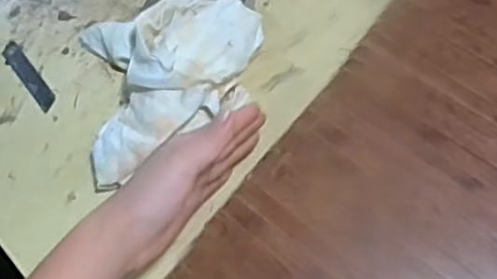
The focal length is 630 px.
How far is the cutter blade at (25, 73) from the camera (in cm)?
62.7
